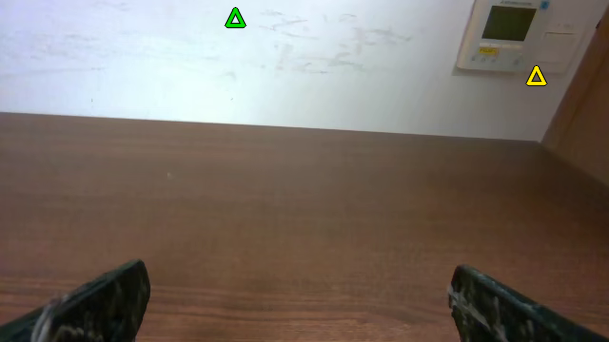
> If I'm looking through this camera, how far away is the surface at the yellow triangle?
59.2 cm
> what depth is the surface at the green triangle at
52.2 cm
